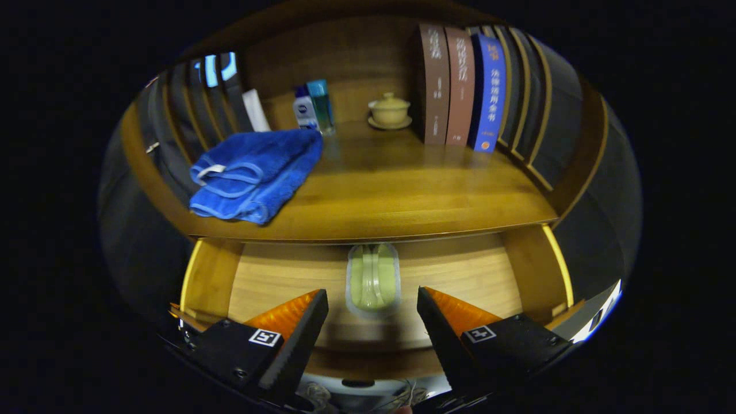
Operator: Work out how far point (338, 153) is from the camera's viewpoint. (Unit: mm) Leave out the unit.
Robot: 289
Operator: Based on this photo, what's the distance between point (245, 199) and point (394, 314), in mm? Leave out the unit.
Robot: 249
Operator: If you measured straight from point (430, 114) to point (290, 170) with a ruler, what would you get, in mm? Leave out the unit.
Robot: 223
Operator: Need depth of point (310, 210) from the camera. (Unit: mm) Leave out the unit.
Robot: 202
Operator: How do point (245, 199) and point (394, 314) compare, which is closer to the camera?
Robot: point (245, 199)
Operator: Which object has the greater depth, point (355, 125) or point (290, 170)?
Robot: point (355, 125)
